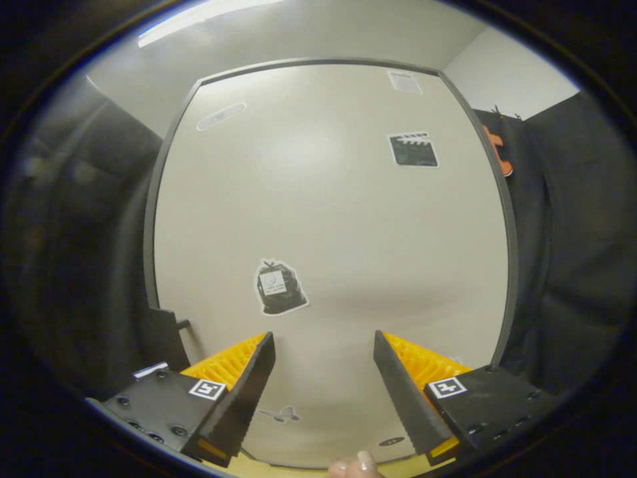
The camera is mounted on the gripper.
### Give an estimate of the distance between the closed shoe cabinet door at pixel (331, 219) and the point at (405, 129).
13.6 centimeters

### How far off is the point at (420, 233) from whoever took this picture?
17.0 centimeters

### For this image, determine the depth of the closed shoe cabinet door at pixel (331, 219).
18.1 centimeters

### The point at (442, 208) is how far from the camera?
17.0 centimeters

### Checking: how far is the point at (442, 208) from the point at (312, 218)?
11.7 centimeters

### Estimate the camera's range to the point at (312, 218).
18.3 centimeters

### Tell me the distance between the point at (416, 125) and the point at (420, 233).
13.5 centimeters

